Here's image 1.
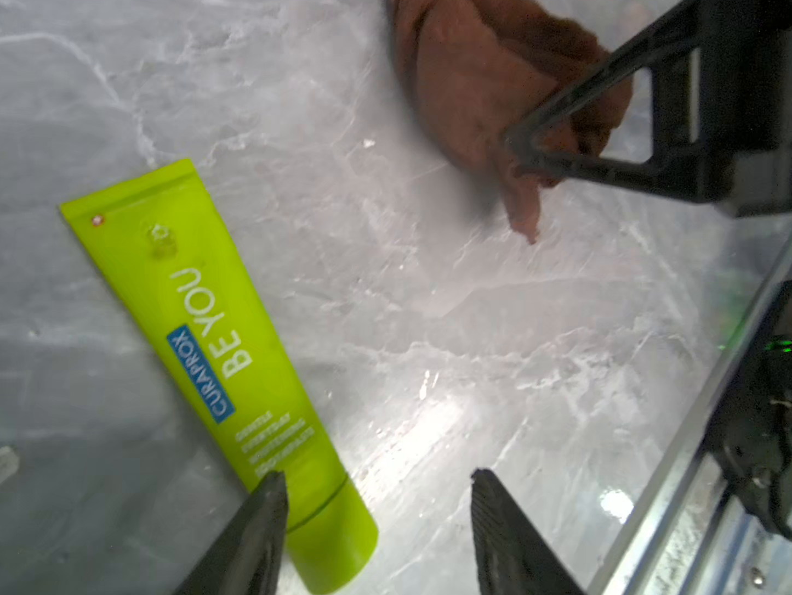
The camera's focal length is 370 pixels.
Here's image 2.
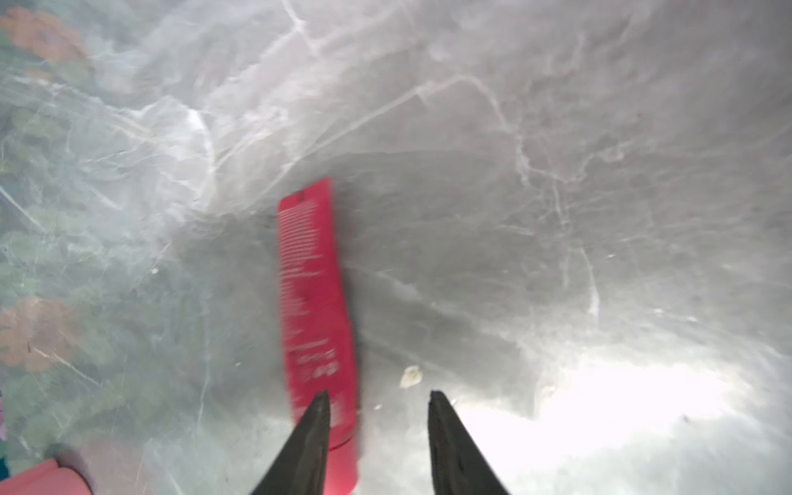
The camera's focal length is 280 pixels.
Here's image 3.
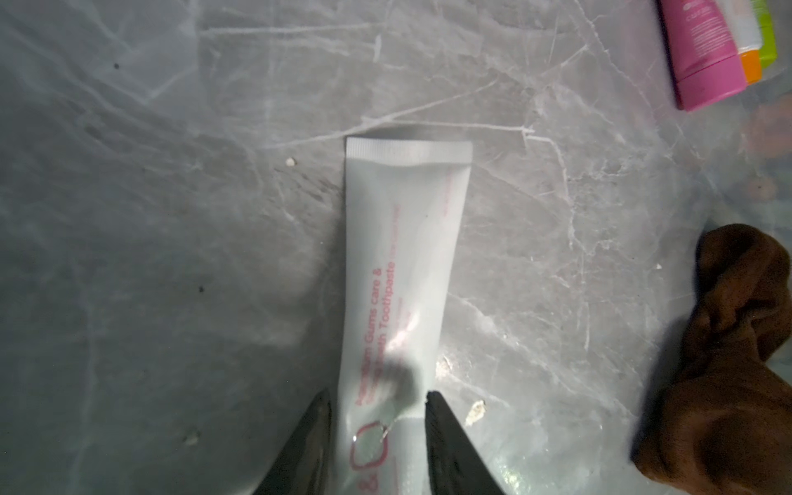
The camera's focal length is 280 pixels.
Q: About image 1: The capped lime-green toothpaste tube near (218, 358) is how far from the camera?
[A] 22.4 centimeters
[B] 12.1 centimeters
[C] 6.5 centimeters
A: B
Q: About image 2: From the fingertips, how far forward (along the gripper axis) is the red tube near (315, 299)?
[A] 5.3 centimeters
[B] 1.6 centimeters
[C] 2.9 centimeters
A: A
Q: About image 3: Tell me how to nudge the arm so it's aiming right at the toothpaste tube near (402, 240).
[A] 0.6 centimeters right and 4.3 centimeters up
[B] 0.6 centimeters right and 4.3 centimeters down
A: A
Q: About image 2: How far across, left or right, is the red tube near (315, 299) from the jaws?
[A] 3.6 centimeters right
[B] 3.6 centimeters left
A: B
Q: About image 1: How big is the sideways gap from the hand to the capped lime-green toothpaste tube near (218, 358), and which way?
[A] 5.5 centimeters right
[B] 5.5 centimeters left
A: B
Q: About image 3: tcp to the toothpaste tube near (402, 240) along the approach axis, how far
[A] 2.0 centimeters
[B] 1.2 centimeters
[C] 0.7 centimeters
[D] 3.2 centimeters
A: D
